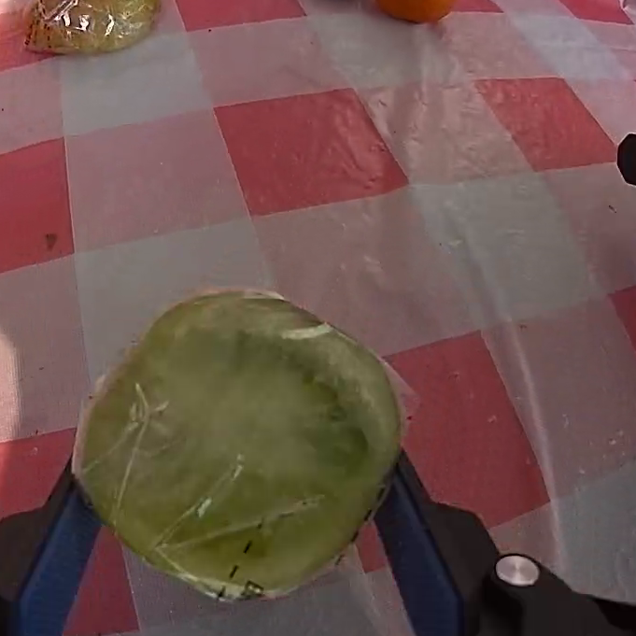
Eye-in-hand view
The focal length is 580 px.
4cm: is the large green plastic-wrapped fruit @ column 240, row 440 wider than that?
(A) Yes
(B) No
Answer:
A
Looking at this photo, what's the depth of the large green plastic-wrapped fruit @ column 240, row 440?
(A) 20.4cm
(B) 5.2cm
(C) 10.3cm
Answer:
C
